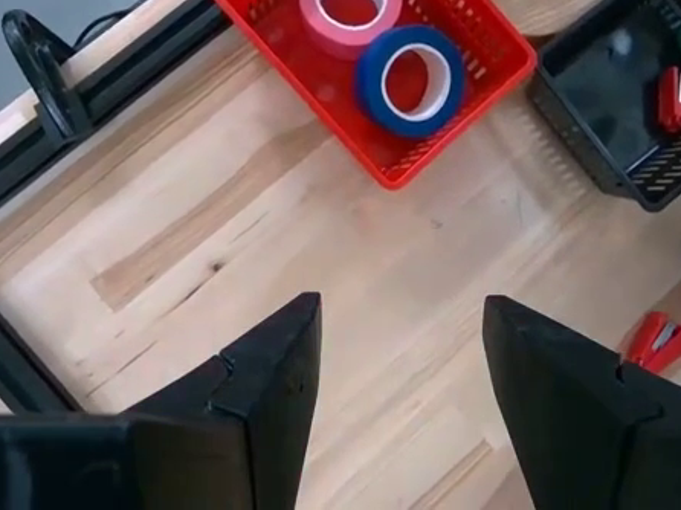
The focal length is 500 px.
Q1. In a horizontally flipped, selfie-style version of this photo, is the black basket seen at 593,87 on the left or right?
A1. Left.

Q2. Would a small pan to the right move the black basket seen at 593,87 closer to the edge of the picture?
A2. No.

